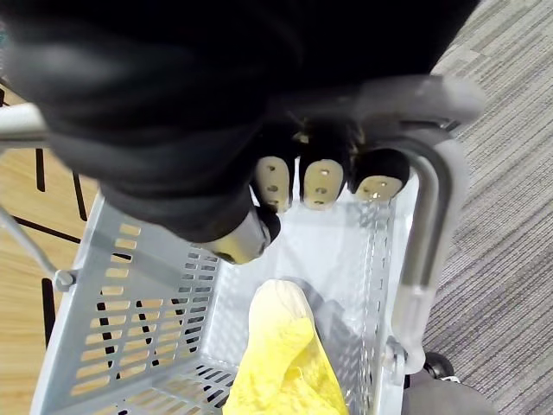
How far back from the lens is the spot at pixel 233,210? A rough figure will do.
7 cm.
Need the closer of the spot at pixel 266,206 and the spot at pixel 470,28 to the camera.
The spot at pixel 266,206.
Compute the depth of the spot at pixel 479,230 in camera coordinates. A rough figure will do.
50 cm.
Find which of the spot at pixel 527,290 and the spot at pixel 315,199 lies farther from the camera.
The spot at pixel 527,290.
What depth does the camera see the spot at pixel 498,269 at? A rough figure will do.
48 cm.
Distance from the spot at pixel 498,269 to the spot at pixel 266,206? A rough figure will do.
57 cm.
